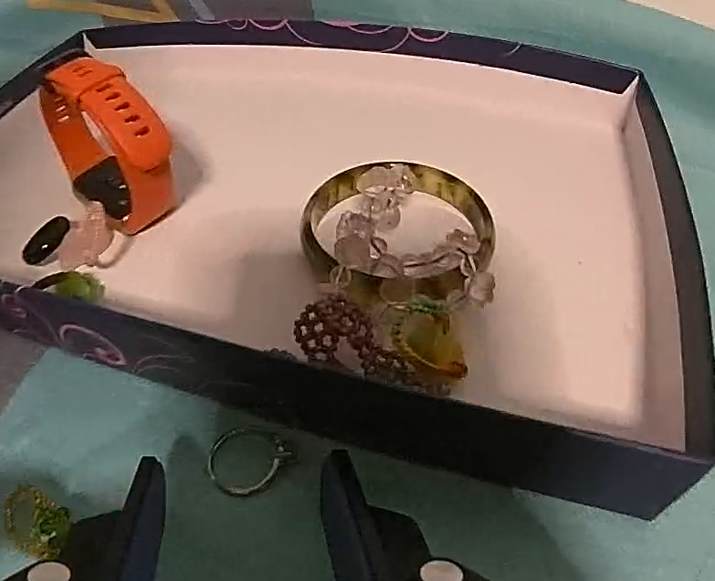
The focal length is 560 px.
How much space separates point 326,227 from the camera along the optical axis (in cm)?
18.2

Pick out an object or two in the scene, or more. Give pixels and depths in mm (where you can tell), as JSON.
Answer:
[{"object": "bangle", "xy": [395, 227]}, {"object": "silver ring", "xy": [248, 461]}, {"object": "gold-and-green ring", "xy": [35, 516]}, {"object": "black ring", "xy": [45, 241]}, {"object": "tray", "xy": [681, 214], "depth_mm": 155}, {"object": "orange watch", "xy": [110, 142], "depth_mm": 152}]

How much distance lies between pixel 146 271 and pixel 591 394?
0.467ft

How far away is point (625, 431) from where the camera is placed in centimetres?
13.6

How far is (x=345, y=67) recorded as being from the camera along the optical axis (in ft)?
0.84

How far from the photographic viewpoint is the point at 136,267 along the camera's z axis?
6.98 inches

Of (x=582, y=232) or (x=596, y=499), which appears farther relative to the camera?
(x=582, y=232)

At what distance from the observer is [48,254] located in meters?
0.18

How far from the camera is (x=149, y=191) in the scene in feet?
0.56

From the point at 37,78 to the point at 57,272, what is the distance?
162 millimetres

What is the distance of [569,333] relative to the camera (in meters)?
0.16

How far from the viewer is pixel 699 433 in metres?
0.11

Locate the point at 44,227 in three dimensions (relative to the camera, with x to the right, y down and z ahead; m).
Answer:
(-0.114, -0.026, 0.183)

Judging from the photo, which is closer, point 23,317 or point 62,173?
point 23,317

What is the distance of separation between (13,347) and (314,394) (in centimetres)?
10.7

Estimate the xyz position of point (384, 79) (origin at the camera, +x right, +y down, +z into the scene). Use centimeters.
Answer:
(1.6, -9.9, 25.3)

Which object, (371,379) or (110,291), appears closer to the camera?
(371,379)

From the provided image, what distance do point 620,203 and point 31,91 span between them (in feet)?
0.94
